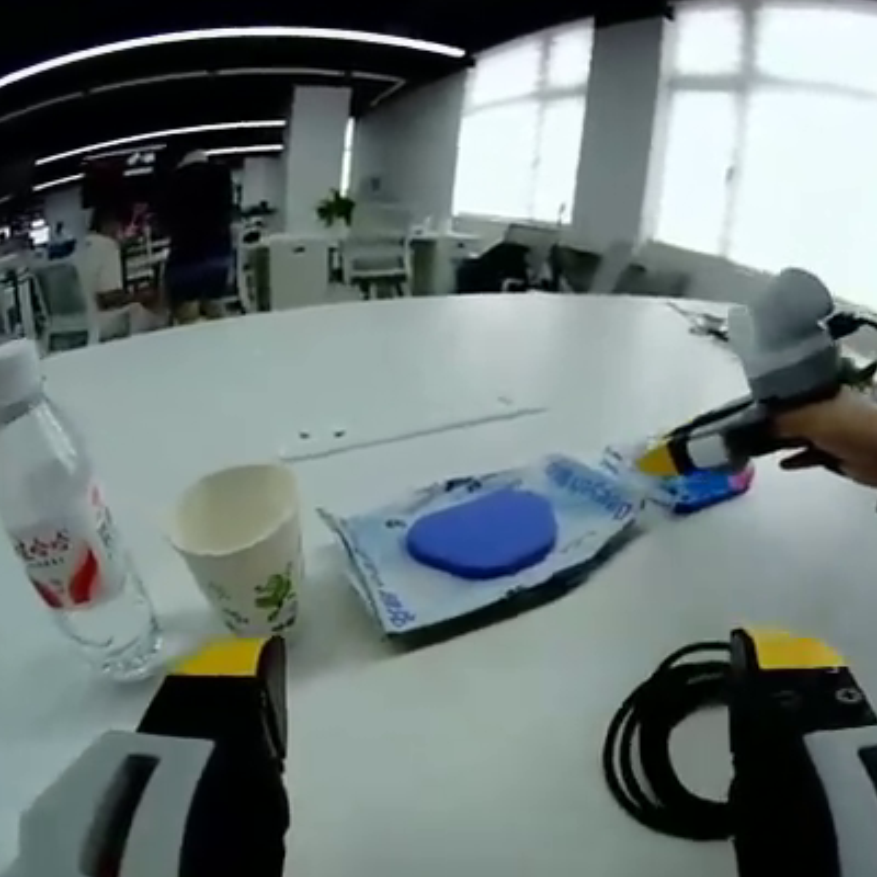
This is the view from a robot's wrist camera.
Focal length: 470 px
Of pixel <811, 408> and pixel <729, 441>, pixel <811, 408> is higher.
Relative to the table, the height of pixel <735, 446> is 0.089 m.
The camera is 0.211 m above the table.
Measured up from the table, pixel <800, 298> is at 0.197 m.
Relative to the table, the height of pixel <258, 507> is 0.062 m.
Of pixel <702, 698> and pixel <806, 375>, pixel <702, 698> is lower.
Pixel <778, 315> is 0.183 m above the table.
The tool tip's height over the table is 0.107 m.
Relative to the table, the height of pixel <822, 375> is 0.156 m.
